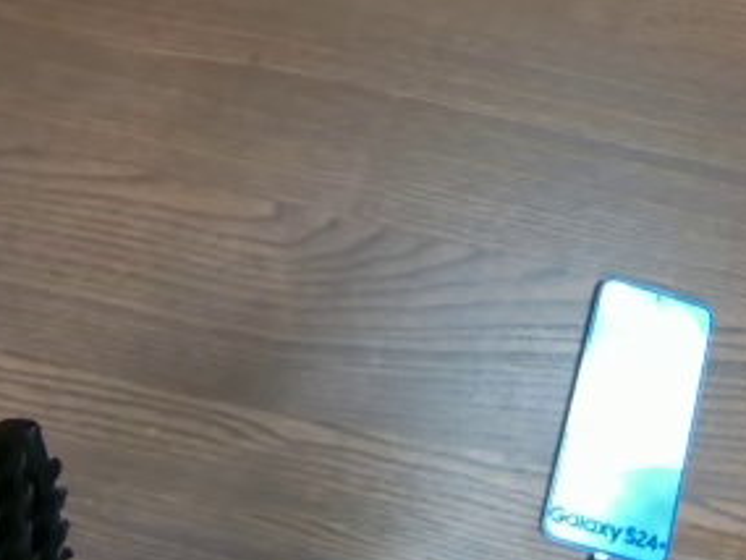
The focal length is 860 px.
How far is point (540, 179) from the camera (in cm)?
55.6
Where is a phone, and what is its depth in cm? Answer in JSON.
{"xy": [621, 454], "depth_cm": 50.3}
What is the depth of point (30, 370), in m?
0.48
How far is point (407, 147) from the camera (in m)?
0.55
